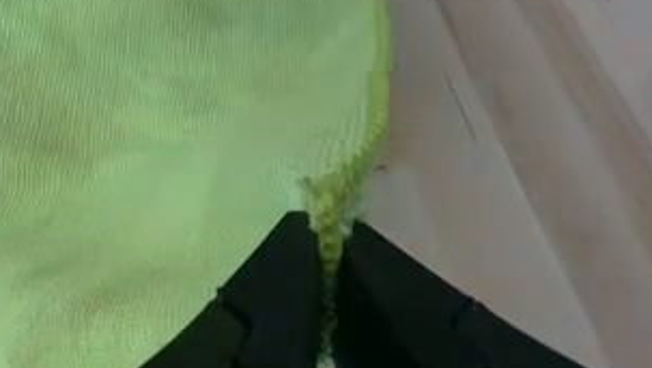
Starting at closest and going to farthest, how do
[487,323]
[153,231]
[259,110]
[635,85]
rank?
[487,323] → [153,231] → [259,110] → [635,85]

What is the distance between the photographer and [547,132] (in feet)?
1.07

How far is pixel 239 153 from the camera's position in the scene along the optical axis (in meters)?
0.28

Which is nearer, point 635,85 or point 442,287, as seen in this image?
point 442,287

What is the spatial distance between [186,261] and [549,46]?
0.680 feet

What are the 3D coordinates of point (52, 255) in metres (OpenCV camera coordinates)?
(-0.099, 0.026, 0.247)

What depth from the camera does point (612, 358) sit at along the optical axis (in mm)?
294

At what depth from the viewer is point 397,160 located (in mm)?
301

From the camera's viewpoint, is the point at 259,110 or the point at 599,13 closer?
the point at 259,110

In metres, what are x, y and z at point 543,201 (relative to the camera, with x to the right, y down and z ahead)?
(0.093, 0.007, 0.312)

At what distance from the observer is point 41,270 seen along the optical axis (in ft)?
0.80

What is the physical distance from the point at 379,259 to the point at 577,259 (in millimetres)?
239

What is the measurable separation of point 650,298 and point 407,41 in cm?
15.0

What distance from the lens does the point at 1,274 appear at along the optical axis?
9.46 inches

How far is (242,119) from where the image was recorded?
286 millimetres

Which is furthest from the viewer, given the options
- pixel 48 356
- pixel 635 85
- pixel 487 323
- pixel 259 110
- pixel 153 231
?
pixel 635 85

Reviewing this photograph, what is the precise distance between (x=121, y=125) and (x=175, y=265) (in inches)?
2.41

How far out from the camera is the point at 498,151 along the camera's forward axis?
316mm

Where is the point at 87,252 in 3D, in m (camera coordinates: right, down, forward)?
(-0.088, 0.025, 0.251)

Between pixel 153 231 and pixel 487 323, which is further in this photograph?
pixel 153 231

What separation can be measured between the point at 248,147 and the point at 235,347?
0.705ft

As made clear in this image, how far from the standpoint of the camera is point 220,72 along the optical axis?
11.55 inches

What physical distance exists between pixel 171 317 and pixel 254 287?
0.18 metres
